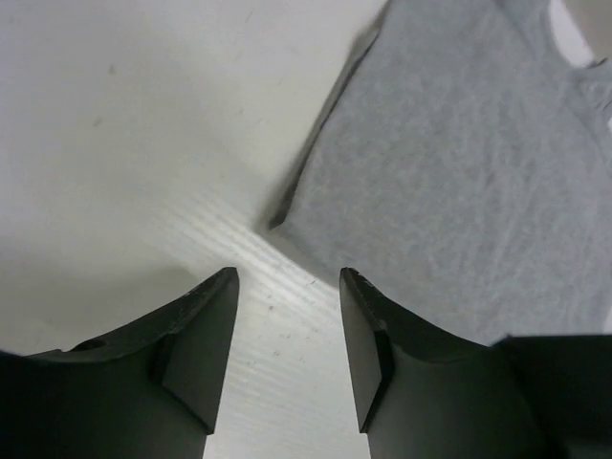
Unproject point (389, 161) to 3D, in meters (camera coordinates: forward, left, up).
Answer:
(0.240, -0.059, 0.048)

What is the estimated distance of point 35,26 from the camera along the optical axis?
0.479ft

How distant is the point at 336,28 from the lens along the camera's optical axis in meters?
0.221

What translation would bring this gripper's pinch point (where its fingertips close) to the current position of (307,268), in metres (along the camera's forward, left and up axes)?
(0.057, -0.009, -0.002)

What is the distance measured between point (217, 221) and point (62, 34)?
9.9 cm

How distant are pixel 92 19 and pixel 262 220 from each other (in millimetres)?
115

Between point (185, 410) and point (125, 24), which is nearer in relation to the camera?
point (185, 410)

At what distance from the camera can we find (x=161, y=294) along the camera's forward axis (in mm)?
168

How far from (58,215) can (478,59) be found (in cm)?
30.7

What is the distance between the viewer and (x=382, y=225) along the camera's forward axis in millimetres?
236

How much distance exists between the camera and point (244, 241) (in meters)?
0.188

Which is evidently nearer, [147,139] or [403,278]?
[147,139]

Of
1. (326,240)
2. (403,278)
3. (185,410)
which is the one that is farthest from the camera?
(403,278)

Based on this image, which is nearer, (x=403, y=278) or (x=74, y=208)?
(x=74, y=208)

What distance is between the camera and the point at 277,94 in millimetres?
200

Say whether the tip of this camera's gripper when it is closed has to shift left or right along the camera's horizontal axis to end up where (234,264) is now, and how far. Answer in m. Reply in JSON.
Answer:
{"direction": "left", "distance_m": 0.027}

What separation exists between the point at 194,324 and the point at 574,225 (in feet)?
1.327

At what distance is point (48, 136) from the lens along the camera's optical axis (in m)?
0.147

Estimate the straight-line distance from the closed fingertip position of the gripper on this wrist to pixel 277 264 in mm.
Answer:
49

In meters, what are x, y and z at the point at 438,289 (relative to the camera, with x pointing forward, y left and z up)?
(0.261, -0.098, -0.038)

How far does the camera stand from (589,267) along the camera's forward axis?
0.379m

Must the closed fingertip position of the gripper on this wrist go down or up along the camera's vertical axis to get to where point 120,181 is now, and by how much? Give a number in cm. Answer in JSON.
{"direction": "up", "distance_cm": 4.0}

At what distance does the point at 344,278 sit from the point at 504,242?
0.750ft

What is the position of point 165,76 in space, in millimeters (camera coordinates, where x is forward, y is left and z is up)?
(171, 61, 73)

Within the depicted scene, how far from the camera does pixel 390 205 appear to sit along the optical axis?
0.787 feet

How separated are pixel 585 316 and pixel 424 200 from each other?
0.256 meters

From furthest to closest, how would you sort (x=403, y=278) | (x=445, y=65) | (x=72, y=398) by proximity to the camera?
1. (x=445, y=65)
2. (x=403, y=278)
3. (x=72, y=398)
